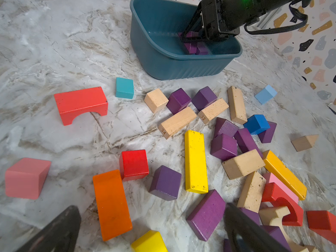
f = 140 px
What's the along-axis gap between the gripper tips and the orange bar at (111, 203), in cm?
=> 3.6 cm.
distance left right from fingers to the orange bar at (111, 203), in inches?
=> 1.6 in left.
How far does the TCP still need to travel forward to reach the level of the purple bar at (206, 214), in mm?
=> 57 mm.
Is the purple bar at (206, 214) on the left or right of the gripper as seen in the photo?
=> Right.
